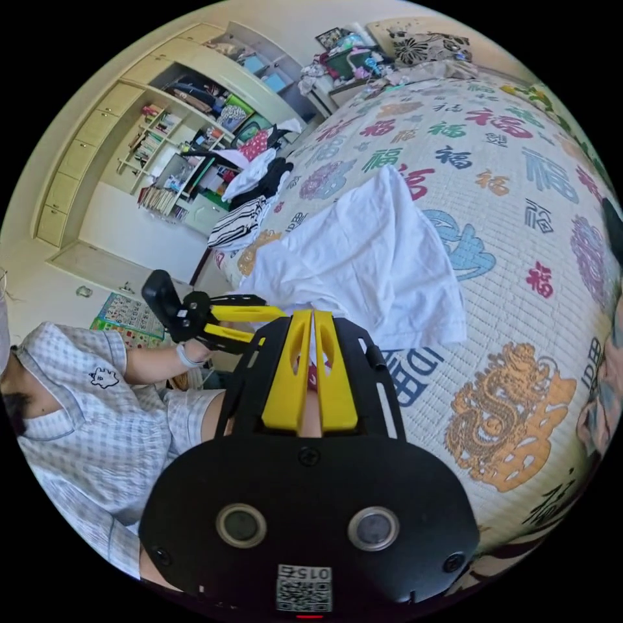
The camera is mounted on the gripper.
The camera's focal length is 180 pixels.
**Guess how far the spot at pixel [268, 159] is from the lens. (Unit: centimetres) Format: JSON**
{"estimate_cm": 48.4}

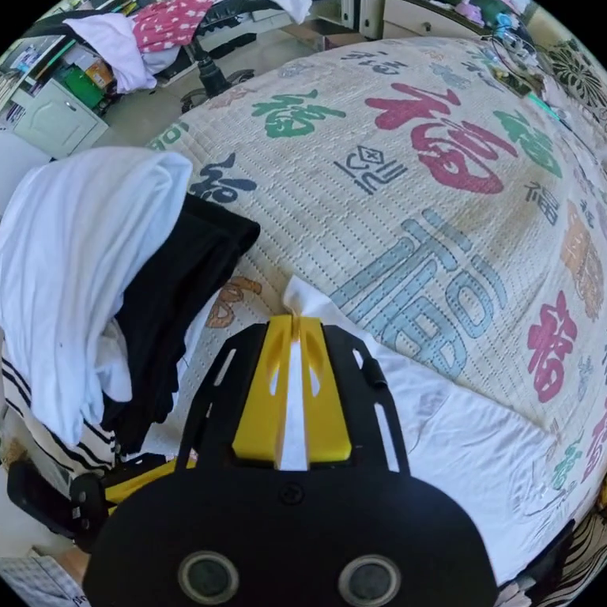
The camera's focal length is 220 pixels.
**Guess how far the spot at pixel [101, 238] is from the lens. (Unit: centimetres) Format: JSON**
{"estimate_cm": 6.4}

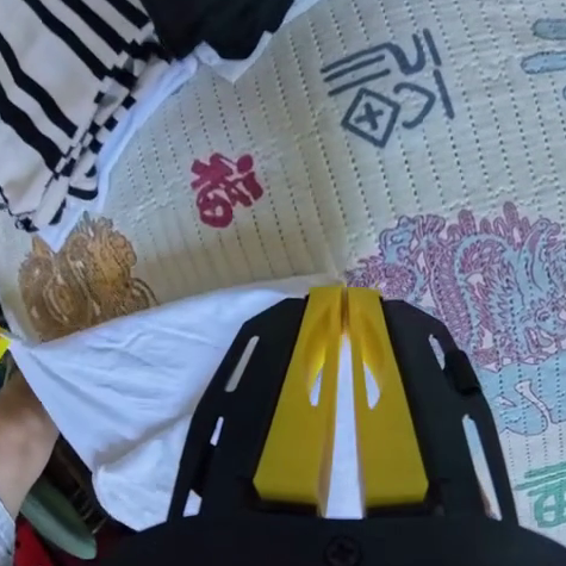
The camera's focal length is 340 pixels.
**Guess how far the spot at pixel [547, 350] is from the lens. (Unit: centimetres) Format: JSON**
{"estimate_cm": 14.5}

